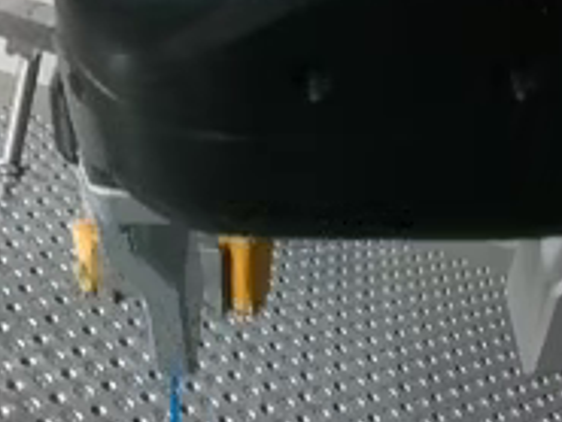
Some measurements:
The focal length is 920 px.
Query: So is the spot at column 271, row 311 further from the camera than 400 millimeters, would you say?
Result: Yes.
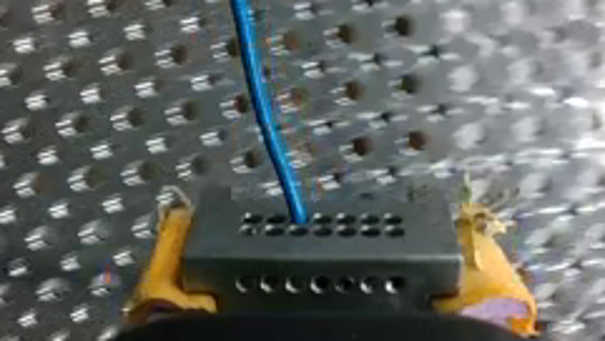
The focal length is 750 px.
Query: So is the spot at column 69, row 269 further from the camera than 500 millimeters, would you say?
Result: No.
